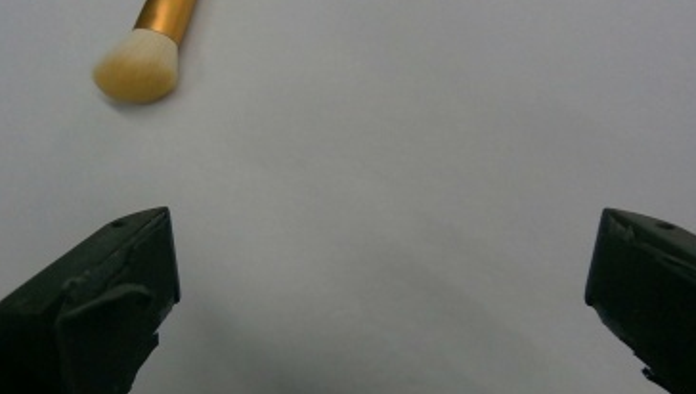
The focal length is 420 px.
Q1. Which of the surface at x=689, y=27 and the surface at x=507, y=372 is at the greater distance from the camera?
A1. The surface at x=689, y=27.

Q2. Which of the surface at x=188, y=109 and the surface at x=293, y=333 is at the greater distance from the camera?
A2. The surface at x=188, y=109.

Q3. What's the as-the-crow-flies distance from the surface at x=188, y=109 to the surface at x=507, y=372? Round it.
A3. 18 centimetres.

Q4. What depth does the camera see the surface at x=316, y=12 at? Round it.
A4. 20 centimetres.

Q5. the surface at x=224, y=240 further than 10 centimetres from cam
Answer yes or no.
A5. Yes.

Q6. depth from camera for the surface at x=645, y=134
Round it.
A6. 18 centimetres.

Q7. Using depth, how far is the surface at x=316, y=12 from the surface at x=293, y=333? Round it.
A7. 15 centimetres.

